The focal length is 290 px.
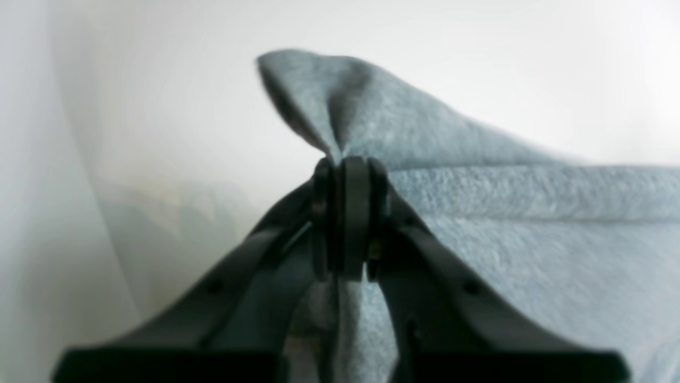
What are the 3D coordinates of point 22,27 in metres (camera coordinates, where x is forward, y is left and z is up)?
(0.175, 0.203, 0.105)

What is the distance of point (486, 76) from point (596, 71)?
0.089m

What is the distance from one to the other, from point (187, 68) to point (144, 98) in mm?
34

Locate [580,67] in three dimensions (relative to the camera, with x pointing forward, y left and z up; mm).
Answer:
(214, -177, 96)

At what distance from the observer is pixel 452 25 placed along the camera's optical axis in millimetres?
205

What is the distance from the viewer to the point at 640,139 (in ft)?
0.722

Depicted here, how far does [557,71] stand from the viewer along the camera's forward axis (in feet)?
0.698

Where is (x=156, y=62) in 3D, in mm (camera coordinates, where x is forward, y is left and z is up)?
(184, 121, 85)

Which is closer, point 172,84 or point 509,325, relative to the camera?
point 509,325

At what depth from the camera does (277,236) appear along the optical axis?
0.080 m

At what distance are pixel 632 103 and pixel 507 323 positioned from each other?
0.270 meters

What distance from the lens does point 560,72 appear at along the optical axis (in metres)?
0.213

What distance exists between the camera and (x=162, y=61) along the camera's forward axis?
0.603 feet

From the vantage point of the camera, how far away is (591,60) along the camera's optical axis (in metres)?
0.215

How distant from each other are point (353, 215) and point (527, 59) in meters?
0.206

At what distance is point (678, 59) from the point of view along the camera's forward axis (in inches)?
8.67

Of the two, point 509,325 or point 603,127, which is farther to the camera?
point 603,127

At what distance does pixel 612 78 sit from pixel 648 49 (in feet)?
0.136

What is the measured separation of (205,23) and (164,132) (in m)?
0.075

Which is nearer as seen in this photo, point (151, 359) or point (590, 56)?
point (151, 359)

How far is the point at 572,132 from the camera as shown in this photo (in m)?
0.217
